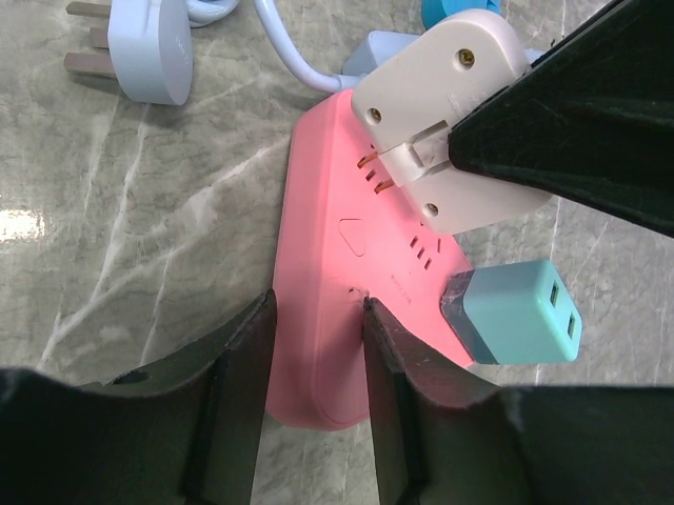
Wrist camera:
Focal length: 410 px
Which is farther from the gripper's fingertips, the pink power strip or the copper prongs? copper prongs
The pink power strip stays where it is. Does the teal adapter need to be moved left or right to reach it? left
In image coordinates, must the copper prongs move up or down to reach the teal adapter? down
